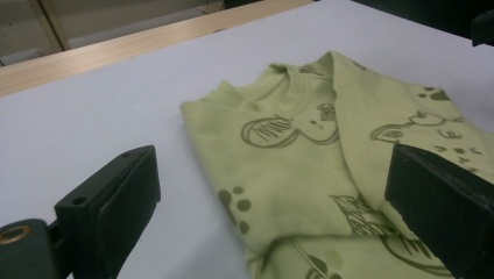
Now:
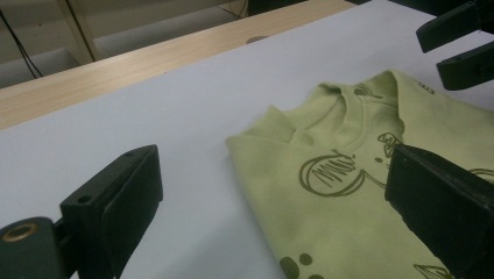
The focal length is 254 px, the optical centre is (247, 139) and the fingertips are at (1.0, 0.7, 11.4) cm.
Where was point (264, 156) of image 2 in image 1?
[212, 117]
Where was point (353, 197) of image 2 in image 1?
[286, 148]
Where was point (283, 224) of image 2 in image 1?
[223, 167]
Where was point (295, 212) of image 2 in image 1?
[234, 158]
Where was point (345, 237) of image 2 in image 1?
[274, 176]
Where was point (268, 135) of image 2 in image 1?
[217, 102]
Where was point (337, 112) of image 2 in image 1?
[283, 87]
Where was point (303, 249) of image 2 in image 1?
[237, 183]
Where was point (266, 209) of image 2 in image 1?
[209, 157]
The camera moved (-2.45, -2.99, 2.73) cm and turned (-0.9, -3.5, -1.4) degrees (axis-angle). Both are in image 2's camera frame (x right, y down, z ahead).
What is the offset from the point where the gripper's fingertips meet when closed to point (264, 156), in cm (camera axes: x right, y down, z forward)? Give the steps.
Same point in image 1: (212, 117)
Lens distortion: small
Without the rotation = (212, 117) rotated by (0.9, 3.5, 1.4) degrees = (228, 112)
Parallax in y = 112 - 156 = -44 px
Pixels from centre = 112 - 139 = -27 px
Depth = (focal length × move down - pixels from centre × move ahead) / parallax = (254 × (-2.99) - (-27) × 2.73) / (-44) = (-759.46 - (-73.71)) / (-44) = -685.75 / (-44) = 15.6 cm
Right of the camera = (x - centre x) × depth / focal length = (264 - 247) × 15.6 / 254 = 1.0 cm
Down from the camera = (y - centre y) × depth / focal length = (156 - 139) × 15.6 / 254 = 1.0 cm
From the fingertips = (right, down, depth) - fingertips = (1.0, 1.0, 15.6) - (1.0, 0.7, 11.4) = (0.0, 0.3, 4.2) cm
Between the fingers? no
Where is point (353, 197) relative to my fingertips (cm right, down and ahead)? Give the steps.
Same point in image 1: (286, 148)
Lens distortion: small
Without the rotation = (286, 148) rotated by (0.9, 3.5, 1.4) degrees = (302, 145)
Parallax in y = 145 - 197 = -52 px
Pixels from centre = 145 - 139 = 6 px
Depth = (focal length × move down - pixels from centre × move ahead) / parallax = (254 × (-2.99) - 6 × 2.73) / (-52) = (-759.46 - 16.38) / (-52) = -775.84 / (-52) = 14.9 cm
Right of the camera = (x - centre x) × depth / focal length = (353 - 247) × 14.9 / 254 = 6.2 cm
Down from the camera = (y - centre y) × depth / focal length = (197 - 139) × 14.9 / 254 = 3.4 cm
From the fingertips = (right, down, depth) - fingertips = (6.2, 3.4, 14.9) - (1.0, 0.7, 11.4) = (5.2, 2.7, 3.5) cm
Between the fingers? no
